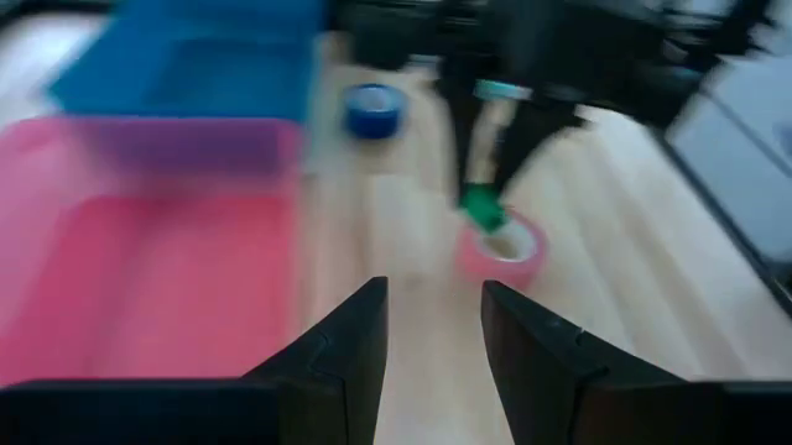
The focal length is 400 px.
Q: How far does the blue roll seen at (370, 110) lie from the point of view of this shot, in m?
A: 0.375 metres
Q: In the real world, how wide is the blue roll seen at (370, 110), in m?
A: 0.058 metres
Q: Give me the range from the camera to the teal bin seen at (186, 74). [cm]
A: 42.4 centimetres
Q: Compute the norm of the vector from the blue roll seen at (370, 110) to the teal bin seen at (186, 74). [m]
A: 0.213 metres
